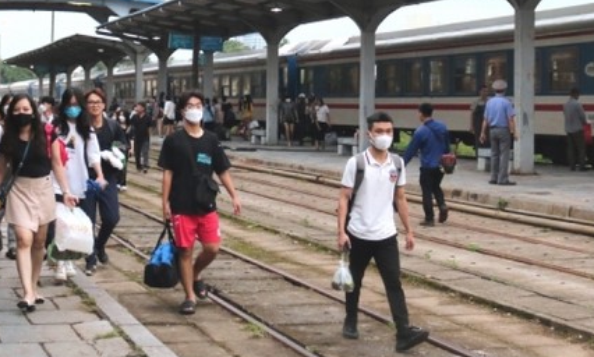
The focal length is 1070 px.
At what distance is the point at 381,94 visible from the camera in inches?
1316

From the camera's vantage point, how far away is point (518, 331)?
837 centimetres

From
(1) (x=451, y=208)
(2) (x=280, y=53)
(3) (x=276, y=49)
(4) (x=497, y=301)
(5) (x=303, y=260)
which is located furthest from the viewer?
(2) (x=280, y=53)

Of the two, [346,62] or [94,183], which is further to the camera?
[346,62]

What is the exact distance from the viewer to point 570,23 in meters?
24.0

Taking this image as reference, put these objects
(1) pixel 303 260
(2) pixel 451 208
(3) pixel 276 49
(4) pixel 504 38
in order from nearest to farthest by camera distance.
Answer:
(1) pixel 303 260, (2) pixel 451 208, (4) pixel 504 38, (3) pixel 276 49

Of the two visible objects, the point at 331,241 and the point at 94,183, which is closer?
the point at 94,183

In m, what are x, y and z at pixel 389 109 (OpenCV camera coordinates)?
(2.86, -2.13, 32.99)

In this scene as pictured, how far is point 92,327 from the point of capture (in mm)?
7950

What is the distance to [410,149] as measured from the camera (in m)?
14.1

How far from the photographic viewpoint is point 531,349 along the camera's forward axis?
773cm

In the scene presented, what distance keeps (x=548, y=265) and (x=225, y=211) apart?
722cm

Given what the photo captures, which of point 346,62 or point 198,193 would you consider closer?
point 198,193

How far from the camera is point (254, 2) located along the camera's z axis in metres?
30.7

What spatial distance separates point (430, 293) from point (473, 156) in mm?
20817

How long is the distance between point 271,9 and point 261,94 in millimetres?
10948

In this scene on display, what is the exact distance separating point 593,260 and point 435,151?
323cm

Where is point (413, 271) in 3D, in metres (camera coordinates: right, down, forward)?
(1.21, 0.97, 11.16)

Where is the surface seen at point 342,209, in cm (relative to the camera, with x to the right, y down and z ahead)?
(33, 23, 773)

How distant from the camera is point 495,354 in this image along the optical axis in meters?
7.53

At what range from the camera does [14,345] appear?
287 inches

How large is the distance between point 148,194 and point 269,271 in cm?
958

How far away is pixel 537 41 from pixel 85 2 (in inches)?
1175
